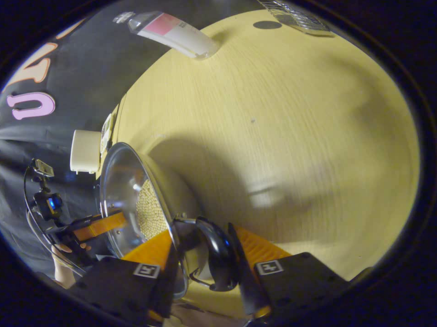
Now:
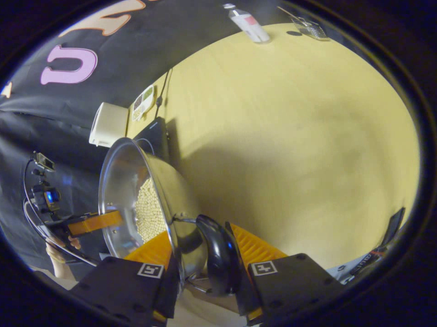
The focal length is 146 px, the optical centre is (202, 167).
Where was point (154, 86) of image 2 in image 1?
[112, 115]
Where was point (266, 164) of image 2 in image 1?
hidden
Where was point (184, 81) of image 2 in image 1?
[128, 119]
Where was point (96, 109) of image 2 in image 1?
[71, 135]
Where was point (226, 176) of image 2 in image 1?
hidden
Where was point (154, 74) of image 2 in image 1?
[111, 100]
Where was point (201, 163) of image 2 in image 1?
hidden
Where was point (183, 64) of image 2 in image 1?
[132, 91]
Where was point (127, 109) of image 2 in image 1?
[99, 132]
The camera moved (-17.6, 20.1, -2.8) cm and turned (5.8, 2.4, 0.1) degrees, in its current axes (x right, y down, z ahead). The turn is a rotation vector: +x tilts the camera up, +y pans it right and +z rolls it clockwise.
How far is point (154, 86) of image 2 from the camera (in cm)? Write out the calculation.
In image 1: (112, 115)
Lens distortion: too large to triangulate
Depth by eye ≈ 52.6 cm
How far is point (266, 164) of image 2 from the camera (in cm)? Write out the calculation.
In image 1: hidden, so can't triangulate
Depth by eye ≈ 23.2 cm
